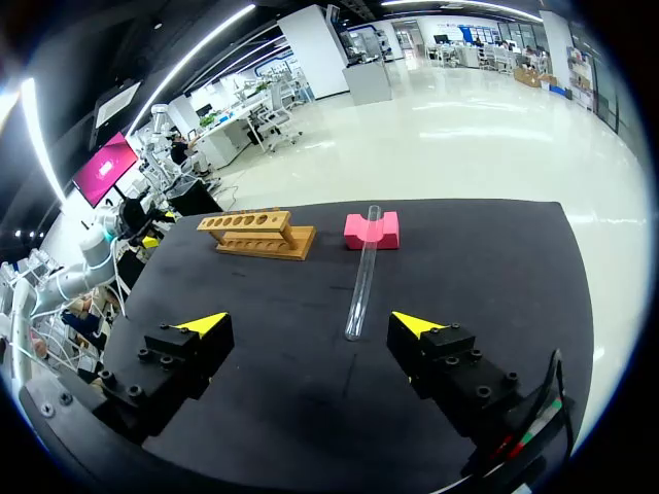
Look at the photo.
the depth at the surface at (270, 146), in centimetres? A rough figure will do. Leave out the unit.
312

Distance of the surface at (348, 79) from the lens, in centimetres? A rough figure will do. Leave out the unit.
289

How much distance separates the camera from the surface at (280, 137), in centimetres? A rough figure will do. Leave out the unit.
313

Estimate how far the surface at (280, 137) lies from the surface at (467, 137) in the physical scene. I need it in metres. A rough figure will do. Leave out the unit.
2.64

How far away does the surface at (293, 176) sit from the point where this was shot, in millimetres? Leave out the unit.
2252

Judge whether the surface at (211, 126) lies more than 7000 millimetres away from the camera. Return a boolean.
False

